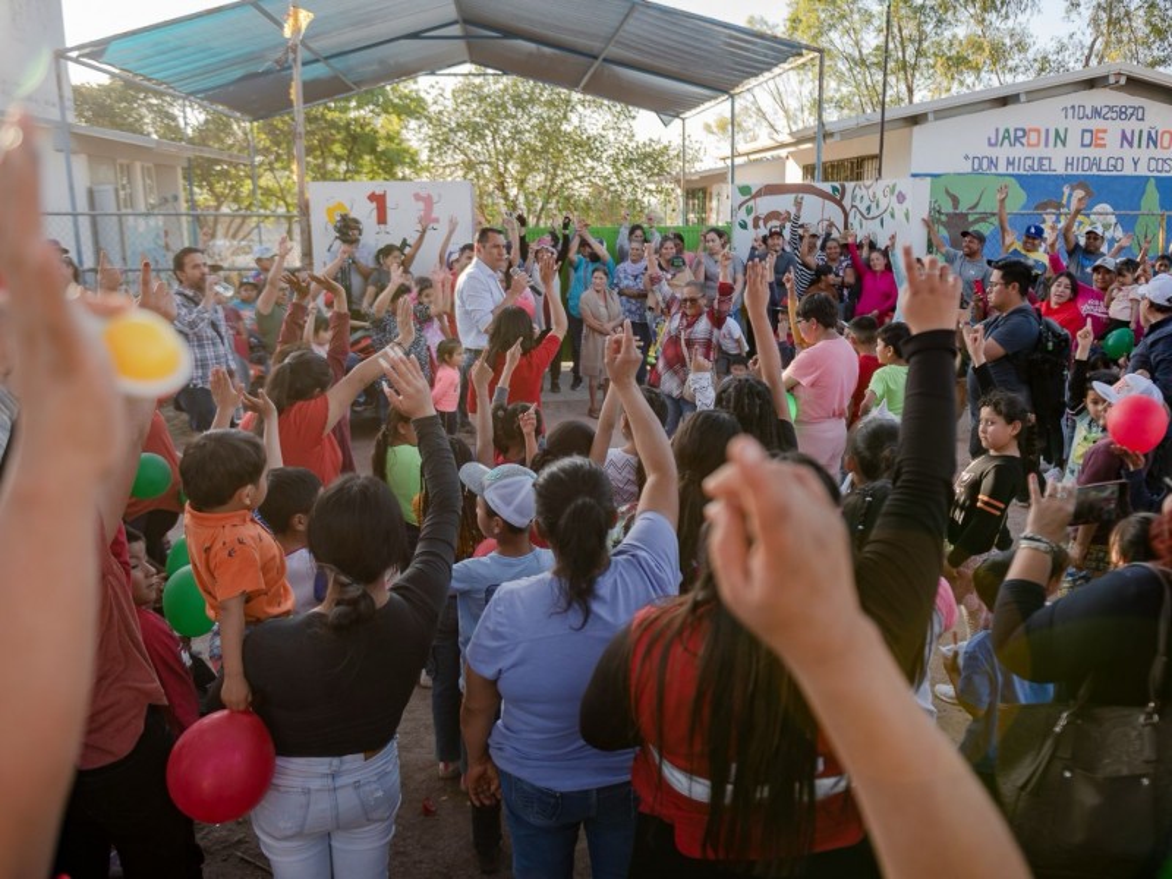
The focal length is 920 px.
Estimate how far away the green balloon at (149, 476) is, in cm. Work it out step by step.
Edges: (151, 452), (151, 500)
Actual size: about 19.8 cm
Size in the image = 500 - 452 = 48 px
Depth = focal length * actual size / size in the image = 920 * 19.8 / 48 = 379.5 cm
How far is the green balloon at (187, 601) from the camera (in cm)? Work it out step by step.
Edges: (174, 573), (199, 637)
Actual size: about 23.9 cm
Size in the image = sqrt((199 - 174)^2 + (637 - 573)^2) = 69 px
Depth = focal length * actual size / size in the image = 920 * 23.9 / 69 = 318.7 cm
